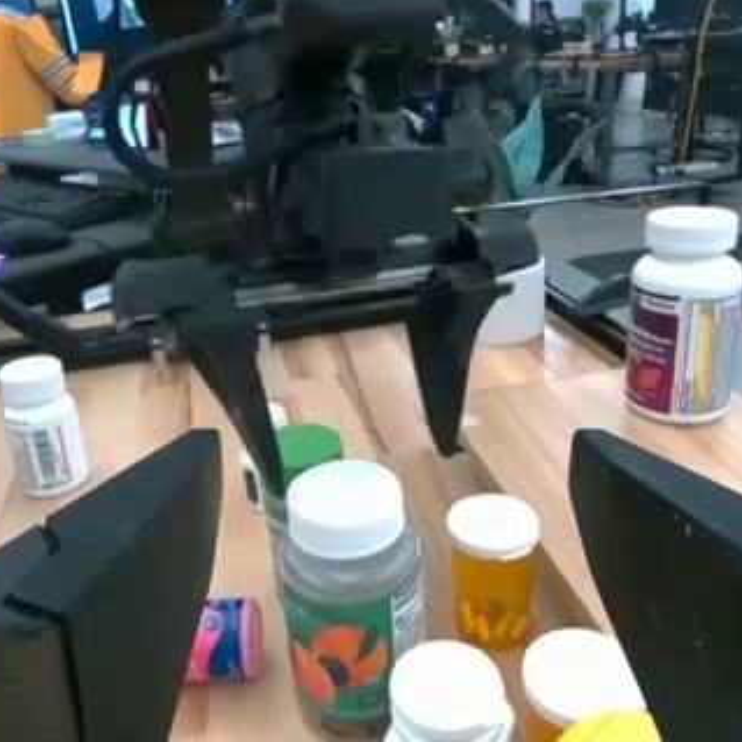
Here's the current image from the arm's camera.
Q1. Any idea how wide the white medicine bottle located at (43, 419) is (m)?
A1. around 0.049 m

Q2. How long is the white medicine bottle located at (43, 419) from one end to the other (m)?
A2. around 0.099 m

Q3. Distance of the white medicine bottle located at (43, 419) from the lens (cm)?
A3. around 52.4 cm

